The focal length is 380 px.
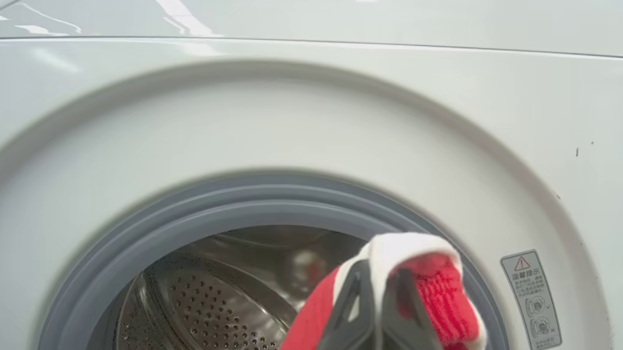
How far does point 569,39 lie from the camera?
20.8 cm

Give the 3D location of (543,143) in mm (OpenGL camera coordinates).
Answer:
(142, 20, -217)

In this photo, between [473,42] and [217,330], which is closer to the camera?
[473,42]

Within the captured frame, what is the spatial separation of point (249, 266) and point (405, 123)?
0.45 meters

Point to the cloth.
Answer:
(441,303)

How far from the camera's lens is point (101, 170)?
0.773 feet

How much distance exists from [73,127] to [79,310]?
0.11m

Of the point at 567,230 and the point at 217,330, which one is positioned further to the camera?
the point at 217,330

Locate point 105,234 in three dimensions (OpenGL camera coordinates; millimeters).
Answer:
(-119, -36, -242)

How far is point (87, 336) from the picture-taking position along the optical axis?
249 millimetres

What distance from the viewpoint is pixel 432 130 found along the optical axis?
0.23m

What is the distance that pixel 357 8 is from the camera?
20.8cm

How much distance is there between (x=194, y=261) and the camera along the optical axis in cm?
61.7

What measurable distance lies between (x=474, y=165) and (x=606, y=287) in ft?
0.43

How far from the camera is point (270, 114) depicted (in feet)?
0.75

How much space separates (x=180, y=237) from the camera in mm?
238

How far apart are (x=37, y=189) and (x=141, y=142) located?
0.209ft
